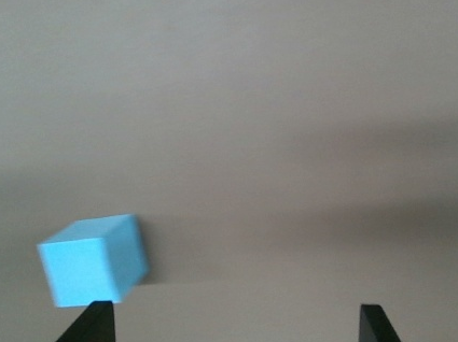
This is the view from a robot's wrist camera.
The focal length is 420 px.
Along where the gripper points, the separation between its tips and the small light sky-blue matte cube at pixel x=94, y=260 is 7.5 in.
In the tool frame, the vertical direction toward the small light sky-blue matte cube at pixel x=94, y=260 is down.
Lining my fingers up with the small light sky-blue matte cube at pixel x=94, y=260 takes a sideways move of 5.4 in to the left.
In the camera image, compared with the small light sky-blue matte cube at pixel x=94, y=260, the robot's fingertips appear lower.
